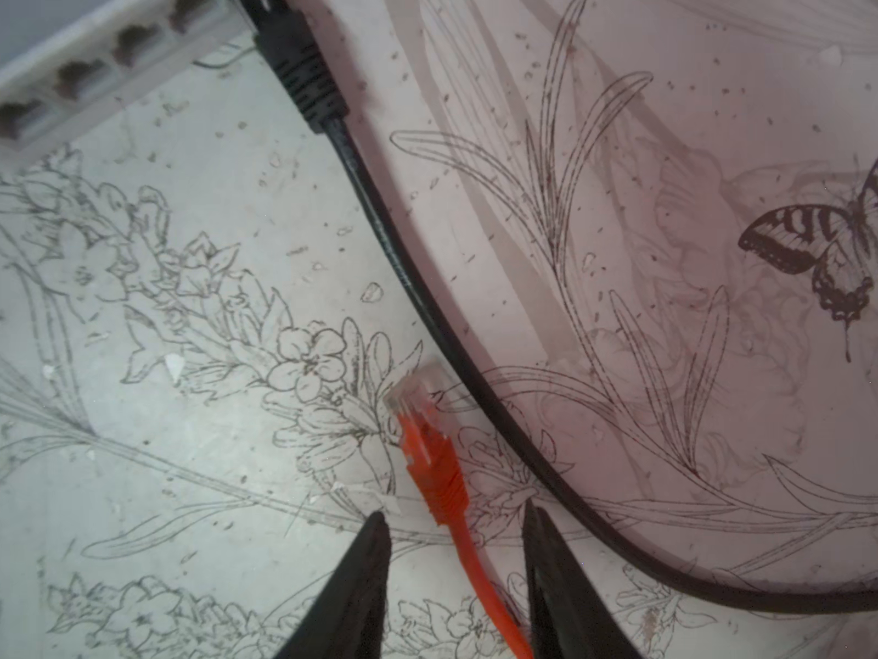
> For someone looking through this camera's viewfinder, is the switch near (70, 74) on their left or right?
Left.
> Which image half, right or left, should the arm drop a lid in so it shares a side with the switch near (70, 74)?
Left.
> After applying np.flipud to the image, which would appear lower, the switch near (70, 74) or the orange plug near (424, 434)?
The switch.
